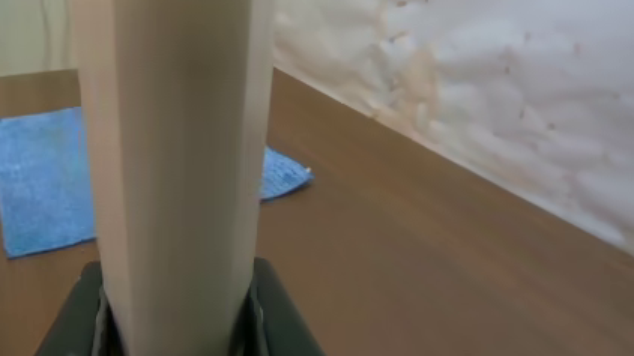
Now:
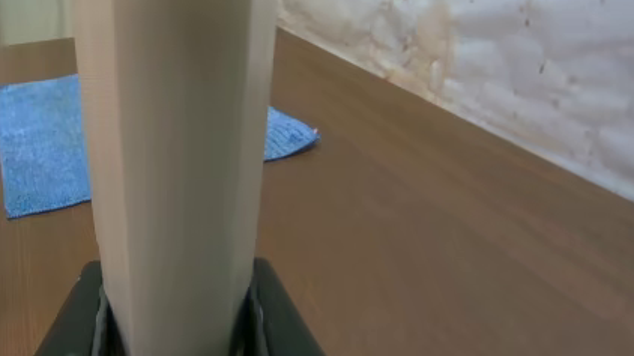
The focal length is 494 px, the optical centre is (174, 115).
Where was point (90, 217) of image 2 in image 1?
[90, 256]
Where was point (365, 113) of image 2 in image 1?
[355, 152]
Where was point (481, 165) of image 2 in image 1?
[467, 206]
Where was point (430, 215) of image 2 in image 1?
[422, 256]
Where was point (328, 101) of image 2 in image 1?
[318, 139]
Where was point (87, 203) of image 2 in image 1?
[88, 242]
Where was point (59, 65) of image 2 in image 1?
[52, 99]
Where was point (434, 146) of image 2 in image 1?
[422, 186]
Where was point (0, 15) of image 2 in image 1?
out of view
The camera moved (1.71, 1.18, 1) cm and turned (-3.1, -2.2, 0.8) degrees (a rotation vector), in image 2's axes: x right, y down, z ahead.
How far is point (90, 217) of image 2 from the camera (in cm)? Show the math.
Match in image 1: (90, 256)
Lens distortion: small
Without the rotation = (90, 256) rotated by (3.1, 2.2, -0.8) degrees = (112, 228)
Disparity in x = 112 - 90 = 22 px
Pixels from centre = 112 - 174 = -62 px
Depth = (focal length * move right - pixels from centre * move ahead) / disparity = (494 * 1.71 - (-62) * 1) / 22 = (844.74 - (-62)) / 22 = 906.74 / 22 = 41.2 cm
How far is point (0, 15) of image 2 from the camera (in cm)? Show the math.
Match in image 1: out of view, so can't triangulate
Estimated depth ~ 137.7 cm
